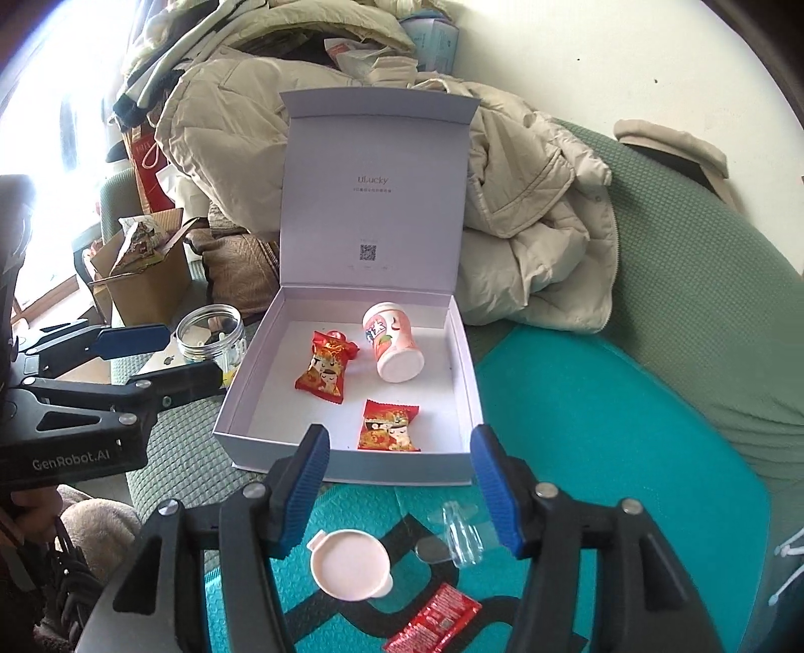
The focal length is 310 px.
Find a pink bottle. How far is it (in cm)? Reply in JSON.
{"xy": [394, 349], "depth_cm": 30.9}
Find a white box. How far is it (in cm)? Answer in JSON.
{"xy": [347, 465], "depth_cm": 22.8}
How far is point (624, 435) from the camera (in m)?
0.303
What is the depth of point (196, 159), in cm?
25.6
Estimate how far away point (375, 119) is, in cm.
29.8
